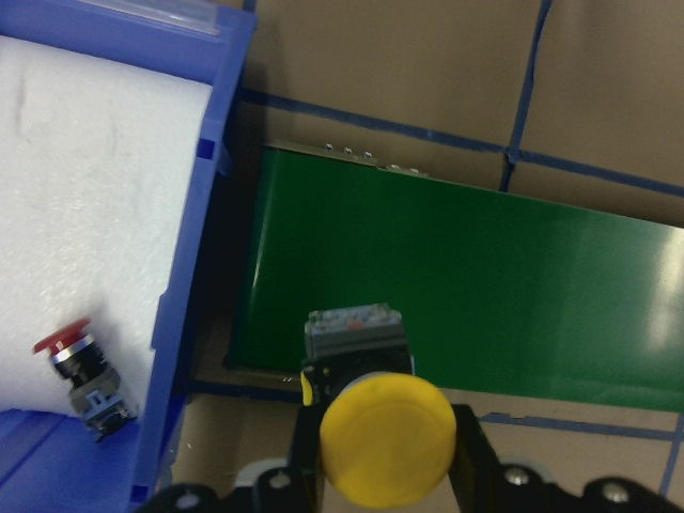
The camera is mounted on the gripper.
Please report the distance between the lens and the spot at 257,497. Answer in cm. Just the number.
10.7

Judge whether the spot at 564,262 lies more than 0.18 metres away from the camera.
Yes.

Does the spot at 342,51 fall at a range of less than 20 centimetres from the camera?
No.

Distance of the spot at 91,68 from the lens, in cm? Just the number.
31.0

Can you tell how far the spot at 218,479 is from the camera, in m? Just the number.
0.385

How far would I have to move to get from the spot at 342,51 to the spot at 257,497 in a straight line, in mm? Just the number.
334

